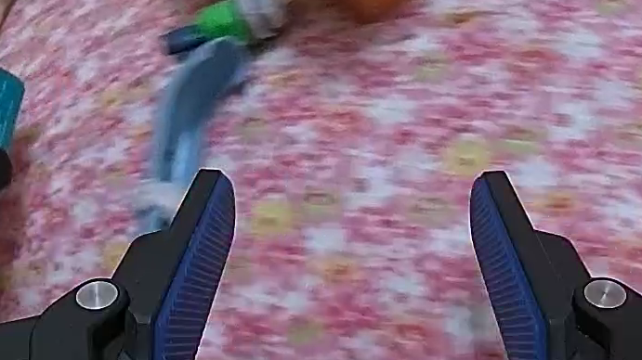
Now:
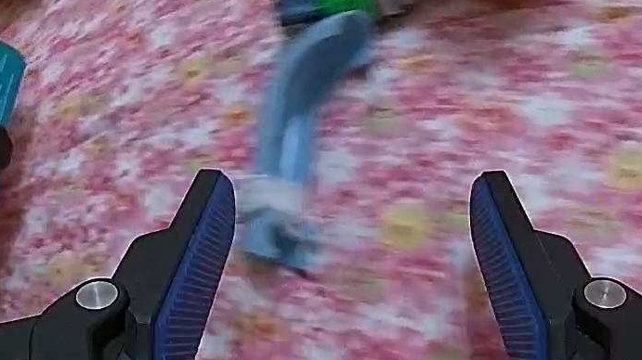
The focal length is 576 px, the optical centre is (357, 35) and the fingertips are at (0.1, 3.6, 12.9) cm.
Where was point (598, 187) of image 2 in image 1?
[437, 176]
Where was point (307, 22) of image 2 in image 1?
[188, 50]
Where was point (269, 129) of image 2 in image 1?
[160, 144]
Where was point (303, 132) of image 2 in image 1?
[192, 144]
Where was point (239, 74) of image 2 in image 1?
[145, 99]
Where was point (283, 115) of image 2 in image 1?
[171, 131]
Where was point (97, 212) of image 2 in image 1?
[38, 225]
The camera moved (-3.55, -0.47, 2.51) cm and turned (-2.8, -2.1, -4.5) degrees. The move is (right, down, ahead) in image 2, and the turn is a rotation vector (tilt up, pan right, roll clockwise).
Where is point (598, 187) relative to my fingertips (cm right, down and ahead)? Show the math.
Match in image 1: (437, 176)
Lens distortion: too large to triangulate
Depth ≈ 13.1 cm
Right of the camera ≈ 6.0 cm
Down from the camera ≈ 3.8 cm
Offset = (right, down, depth) − fingertips = (6.0, 3.8, 13.1) − (0.1, 3.6, 12.9) = (5.9, 0.2, 0.2) cm
Between the fingers? no
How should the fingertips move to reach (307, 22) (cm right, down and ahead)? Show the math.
Match in image 1: (188, 50)
Lens distortion: small
Corrected for the turn = (188, 50) rotated by (2.8, 2.1, 4.5) degrees = (211, 10)
Disparity in x = 211 − 307 = -96 px
Pixels from centre = 211 − 357 = -146 px
Depth = (focal length × move right − pixels from centre × move ahead) ÷ disparity = (576 × (-3.55) − (-146) × 2.51) ÷ (-96) = (-2044.8 − (-366.46)) ÷ (-96) = -1678.34 ÷ (-96) = 17.5 cm
Right of the camera = (x − centre x) × depth ÷ focal length = (307 − 357) × 17.5 ÷ 576 = -1.5 cm
Down from the camera = (y − centre y) × depth ÷ focal length = (22 − 35) × 17.5 ÷ 576 = -0.4 cm
Offset = (right, down, depth) − fingertips = (-1.5, -0.4, 17.5) − (0.1, 3.6, 12.9) = (-1.6, -4.0, 4.6) cm
Between the fingers? no
